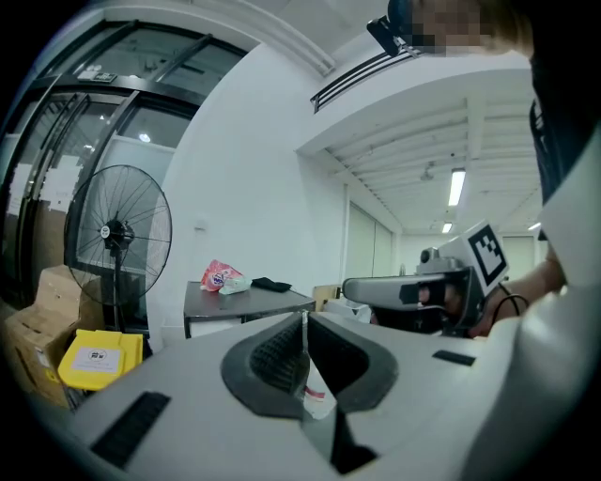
Q1. Does this frame include the machine?
A1. yes

Q2. I'd like the distance from the camera to the spot at pixel (279, 139). Give it in meters. Digits only.
A2. 1.50

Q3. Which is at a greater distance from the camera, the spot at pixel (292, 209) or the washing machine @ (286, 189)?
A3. not in frame

